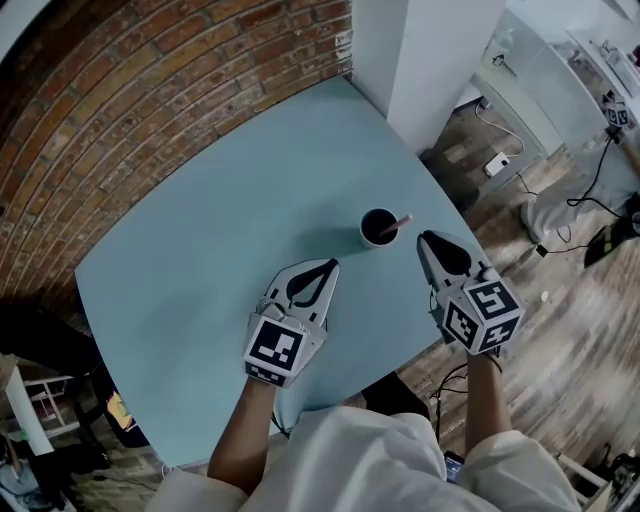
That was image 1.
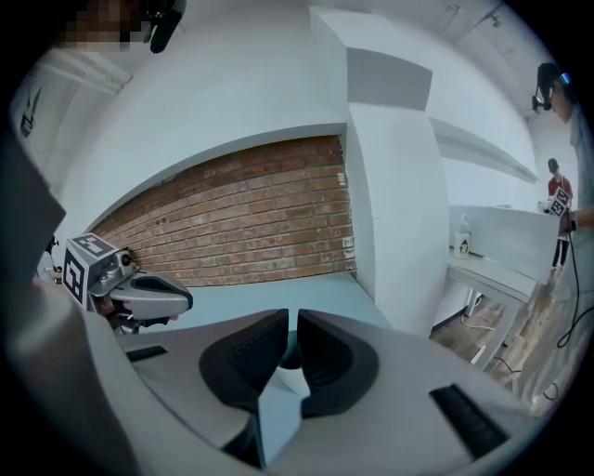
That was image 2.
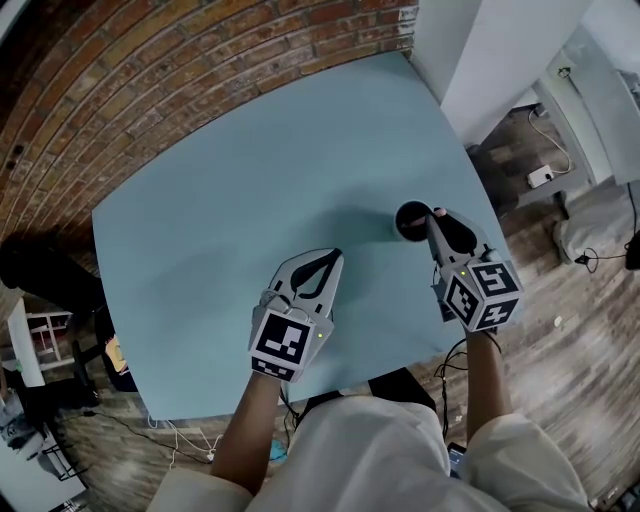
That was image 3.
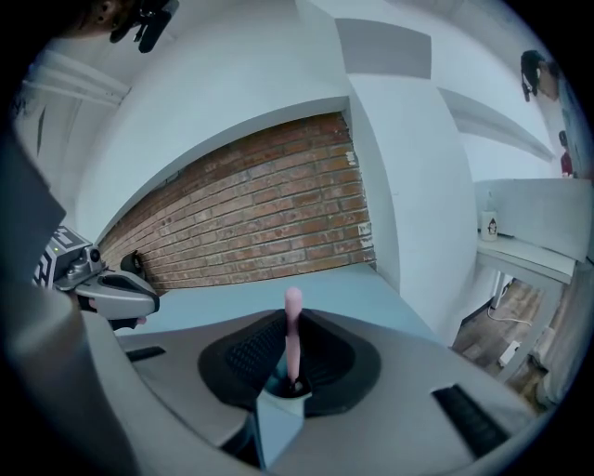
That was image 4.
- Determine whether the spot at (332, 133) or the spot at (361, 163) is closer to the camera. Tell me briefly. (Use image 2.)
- The spot at (361, 163), I think.
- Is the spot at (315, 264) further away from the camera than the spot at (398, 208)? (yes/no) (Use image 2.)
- Yes.
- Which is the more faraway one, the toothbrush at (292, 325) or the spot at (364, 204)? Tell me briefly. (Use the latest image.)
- The spot at (364, 204), by depth.
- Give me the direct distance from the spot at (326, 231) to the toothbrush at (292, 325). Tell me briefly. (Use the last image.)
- Just about 499 mm.
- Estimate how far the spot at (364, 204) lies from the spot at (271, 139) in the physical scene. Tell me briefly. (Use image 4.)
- 487 mm
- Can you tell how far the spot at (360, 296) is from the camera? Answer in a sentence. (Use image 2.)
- The camera is 462 mm from the spot at (360, 296).
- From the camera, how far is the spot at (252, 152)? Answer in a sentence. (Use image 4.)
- The camera is 556 mm from the spot at (252, 152).
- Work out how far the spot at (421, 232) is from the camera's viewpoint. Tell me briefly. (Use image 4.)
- Depth: 352 mm.
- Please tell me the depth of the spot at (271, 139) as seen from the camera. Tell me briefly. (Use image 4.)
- 538 mm from the camera.
